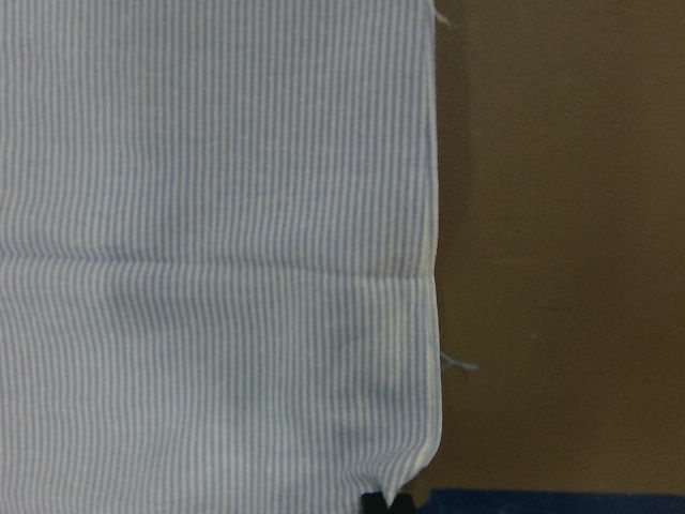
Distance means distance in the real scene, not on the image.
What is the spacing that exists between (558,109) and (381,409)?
109 mm

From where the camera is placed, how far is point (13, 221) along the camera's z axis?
16.3cm

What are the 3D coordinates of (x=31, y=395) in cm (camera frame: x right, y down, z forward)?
(-10.7, 4.8, 16.9)

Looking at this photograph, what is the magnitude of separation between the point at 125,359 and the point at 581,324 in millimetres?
149

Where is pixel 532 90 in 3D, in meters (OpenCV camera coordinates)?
(0.058, -0.051, 0.152)

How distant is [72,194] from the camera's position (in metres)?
0.163

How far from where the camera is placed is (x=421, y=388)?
0.516 feet

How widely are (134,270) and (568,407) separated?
0.147 meters

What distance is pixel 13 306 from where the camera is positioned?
166 mm

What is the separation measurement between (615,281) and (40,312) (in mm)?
187

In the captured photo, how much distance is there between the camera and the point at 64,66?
161 millimetres

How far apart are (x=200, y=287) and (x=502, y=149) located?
105 mm

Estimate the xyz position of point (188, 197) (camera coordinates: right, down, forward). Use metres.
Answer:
(-0.050, -0.019, 0.161)

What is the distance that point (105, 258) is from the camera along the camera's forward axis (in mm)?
164

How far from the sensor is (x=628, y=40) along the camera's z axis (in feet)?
0.491

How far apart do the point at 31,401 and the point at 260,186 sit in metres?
0.109

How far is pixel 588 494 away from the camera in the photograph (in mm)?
158

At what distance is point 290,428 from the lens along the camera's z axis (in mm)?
163
